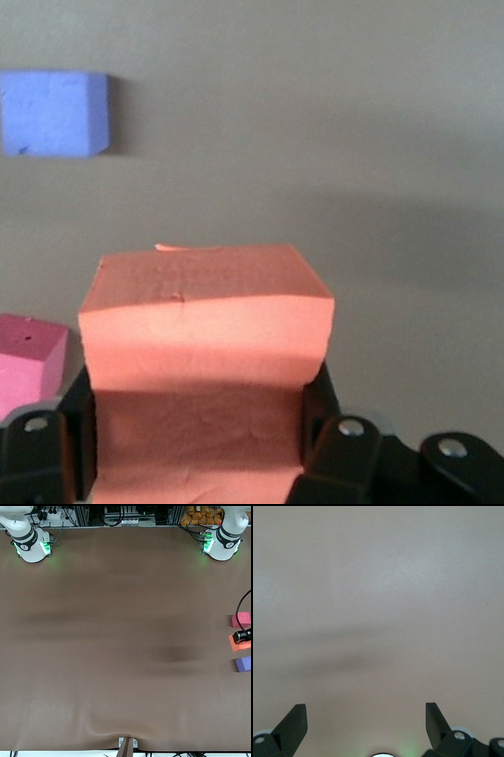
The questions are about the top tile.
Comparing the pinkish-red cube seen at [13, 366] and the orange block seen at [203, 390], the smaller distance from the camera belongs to the orange block.
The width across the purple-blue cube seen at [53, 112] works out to 8.1 centimeters.
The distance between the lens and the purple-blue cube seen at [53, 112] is 37.9 centimeters.
